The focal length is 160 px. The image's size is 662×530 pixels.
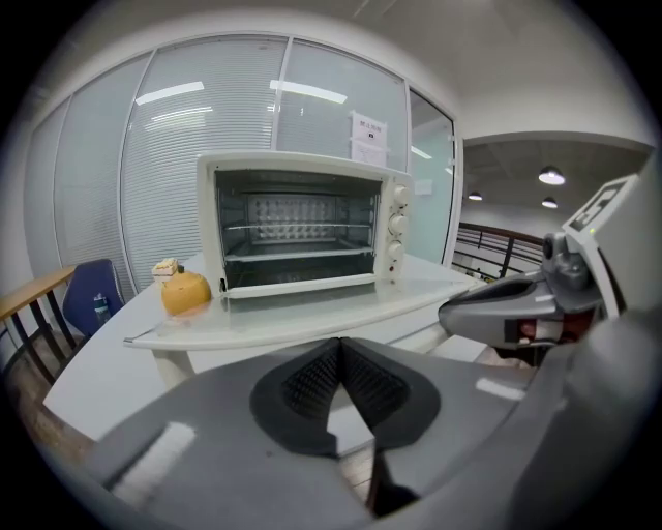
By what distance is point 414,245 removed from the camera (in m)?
2.085

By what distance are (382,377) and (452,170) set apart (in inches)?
89.49

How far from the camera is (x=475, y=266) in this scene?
1.567 meters

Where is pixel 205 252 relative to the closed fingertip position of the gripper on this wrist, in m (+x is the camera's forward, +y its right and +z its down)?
(0.106, -0.215, -0.071)

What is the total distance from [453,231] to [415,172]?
3.151 feet

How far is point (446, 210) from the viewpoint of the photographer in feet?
5.218

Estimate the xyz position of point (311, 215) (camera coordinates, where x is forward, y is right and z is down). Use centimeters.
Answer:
(48.9, -6.1, -15.2)

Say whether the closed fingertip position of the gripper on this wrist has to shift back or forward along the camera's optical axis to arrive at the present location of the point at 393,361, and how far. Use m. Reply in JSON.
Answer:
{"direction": "back", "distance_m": 0.045}

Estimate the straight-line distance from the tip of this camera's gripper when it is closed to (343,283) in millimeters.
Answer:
209

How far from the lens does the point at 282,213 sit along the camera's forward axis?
1.494 feet

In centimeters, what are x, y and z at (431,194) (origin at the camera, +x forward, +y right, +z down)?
(171.7, 131.6, -89.3)

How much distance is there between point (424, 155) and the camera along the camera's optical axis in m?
1.613

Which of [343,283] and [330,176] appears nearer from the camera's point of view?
[330,176]

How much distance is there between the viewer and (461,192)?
1.466 metres

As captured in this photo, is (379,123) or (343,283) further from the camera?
(379,123)

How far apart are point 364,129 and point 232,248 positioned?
1.212 meters

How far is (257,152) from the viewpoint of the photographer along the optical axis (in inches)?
7.78

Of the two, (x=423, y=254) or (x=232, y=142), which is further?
(x=423, y=254)

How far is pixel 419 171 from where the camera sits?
177.0 centimetres

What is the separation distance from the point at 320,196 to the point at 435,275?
444 mm

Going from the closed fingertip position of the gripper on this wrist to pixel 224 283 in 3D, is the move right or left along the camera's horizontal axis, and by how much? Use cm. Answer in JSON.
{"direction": "left", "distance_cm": 19.8}

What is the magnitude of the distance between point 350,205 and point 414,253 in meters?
2.017

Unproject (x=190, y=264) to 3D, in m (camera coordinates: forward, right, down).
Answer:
(0.458, -0.513, 0.007)

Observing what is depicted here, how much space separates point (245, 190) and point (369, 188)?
1.029ft

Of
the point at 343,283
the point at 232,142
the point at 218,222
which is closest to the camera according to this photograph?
the point at 218,222

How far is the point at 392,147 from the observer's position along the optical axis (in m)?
1.033

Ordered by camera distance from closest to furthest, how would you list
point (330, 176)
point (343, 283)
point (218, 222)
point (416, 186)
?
point (218, 222) < point (330, 176) < point (343, 283) < point (416, 186)
